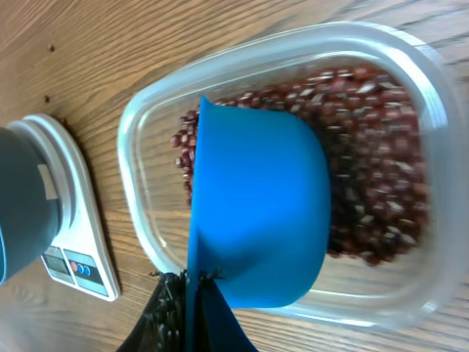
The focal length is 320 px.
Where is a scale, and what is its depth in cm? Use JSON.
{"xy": [75, 258], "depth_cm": 37.1}
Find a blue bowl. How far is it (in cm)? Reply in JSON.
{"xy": [4, 213], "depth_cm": 26.0}
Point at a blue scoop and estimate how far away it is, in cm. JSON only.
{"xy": [260, 220], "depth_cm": 10.5}
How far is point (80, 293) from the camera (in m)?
0.431
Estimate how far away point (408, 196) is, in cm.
12.7
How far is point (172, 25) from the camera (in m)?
0.229
